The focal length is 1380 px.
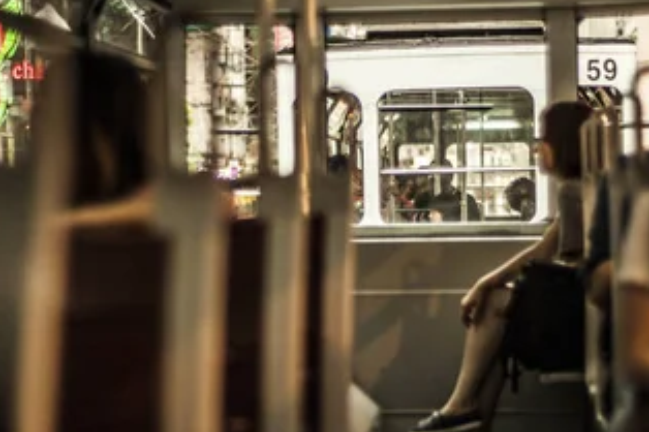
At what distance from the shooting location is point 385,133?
22.1 ft

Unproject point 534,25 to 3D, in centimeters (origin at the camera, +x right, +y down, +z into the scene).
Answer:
(103, -93, 678)

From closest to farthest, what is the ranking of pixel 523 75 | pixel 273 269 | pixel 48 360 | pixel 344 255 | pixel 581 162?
pixel 48 360, pixel 273 269, pixel 344 255, pixel 581 162, pixel 523 75

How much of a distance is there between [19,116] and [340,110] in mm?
1921

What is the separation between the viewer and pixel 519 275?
6030 mm

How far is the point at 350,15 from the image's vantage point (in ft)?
22.8

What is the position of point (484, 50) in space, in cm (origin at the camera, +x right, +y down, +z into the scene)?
(78, -81, 675)

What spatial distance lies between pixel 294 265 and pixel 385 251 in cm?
373

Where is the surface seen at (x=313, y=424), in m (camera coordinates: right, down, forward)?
(-0.03, 0.57, 3.77)

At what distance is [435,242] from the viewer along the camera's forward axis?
6803 mm

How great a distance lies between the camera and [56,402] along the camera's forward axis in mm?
2409

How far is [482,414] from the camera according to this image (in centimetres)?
653

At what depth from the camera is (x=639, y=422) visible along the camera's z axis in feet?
6.54

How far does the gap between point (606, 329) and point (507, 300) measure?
191 cm

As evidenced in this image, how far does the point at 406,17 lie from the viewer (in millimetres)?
6890

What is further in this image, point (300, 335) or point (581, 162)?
point (581, 162)

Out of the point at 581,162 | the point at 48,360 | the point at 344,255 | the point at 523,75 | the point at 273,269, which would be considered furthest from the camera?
the point at 523,75

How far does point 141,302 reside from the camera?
2355 millimetres

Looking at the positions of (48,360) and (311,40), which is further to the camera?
(311,40)

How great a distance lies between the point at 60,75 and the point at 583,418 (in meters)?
4.95

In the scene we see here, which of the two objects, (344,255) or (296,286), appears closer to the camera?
(296,286)

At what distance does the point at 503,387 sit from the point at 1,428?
556 centimetres

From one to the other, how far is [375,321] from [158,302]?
460 centimetres
